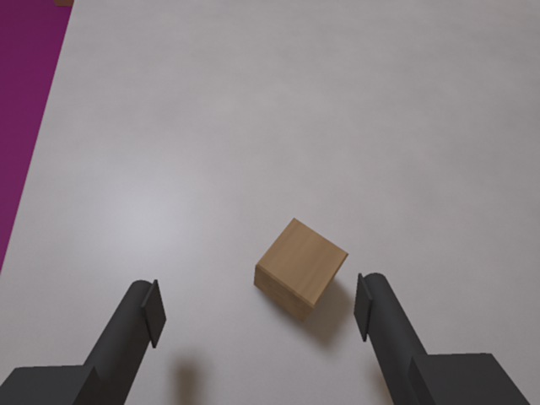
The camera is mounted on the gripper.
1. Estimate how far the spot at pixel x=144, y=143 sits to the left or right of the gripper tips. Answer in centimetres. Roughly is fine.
8 centimetres left
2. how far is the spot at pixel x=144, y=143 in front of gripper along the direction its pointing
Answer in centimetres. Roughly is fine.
roughly 11 centimetres
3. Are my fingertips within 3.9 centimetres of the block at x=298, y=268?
yes
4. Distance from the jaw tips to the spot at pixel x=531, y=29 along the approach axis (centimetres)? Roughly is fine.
roughly 28 centimetres
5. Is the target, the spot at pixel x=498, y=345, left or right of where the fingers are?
right
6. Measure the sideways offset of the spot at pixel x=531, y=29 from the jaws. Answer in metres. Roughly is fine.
0.29 metres right
